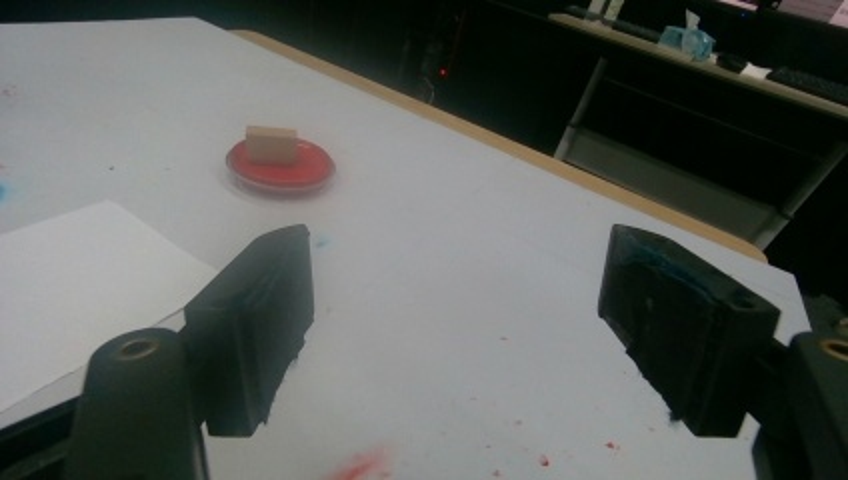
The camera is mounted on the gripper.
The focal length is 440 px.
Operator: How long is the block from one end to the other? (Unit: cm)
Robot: ~3.8 cm
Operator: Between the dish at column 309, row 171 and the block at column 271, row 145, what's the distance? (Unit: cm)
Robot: ~3.2 cm
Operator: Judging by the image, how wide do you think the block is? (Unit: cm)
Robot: ~2.6 cm
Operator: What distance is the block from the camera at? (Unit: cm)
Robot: ~31.3 cm
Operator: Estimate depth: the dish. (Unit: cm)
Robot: ~32.8 cm
